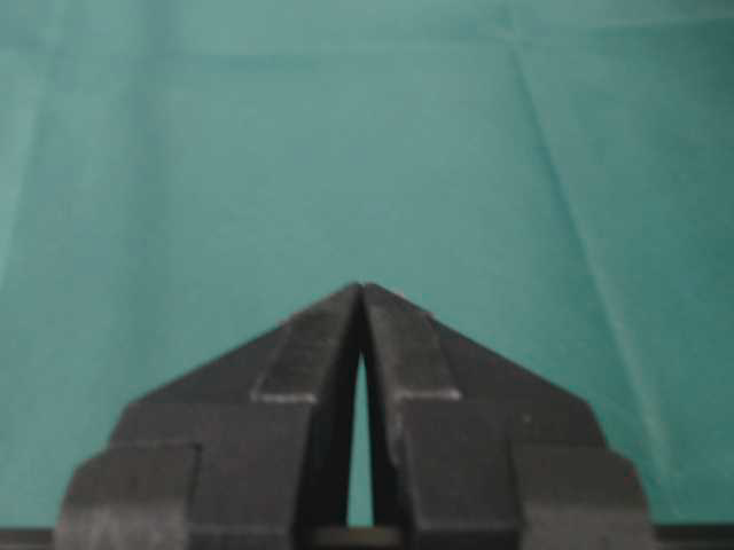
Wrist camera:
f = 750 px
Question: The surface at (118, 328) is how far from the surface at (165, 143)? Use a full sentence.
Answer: The estimated distance from the surface at (118, 328) to the surface at (165, 143) is 11.4 cm.

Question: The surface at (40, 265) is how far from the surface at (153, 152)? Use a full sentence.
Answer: The estimated distance from the surface at (40, 265) to the surface at (153, 152) is 8.3 cm.

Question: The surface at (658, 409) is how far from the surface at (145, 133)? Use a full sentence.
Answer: The estimated distance from the surface at (658, 409) to the surface at (145, 133) is 28.0 cm.

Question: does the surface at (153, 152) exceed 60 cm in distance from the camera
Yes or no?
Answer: no

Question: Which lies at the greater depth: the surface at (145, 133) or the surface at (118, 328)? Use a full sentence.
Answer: Depth comparison of the surface at (145, 133) and the surface at (118, 328): the farther is the surface at (145, 133).

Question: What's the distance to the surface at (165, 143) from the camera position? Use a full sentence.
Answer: Looking through the camera, the surface at (165, 143) is about 38.5 cm away.

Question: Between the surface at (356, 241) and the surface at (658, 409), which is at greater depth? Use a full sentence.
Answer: Measured from the camera, the farther of the surface at (356, 241) and the surface at (658, 409) is the surface at (356, 241).

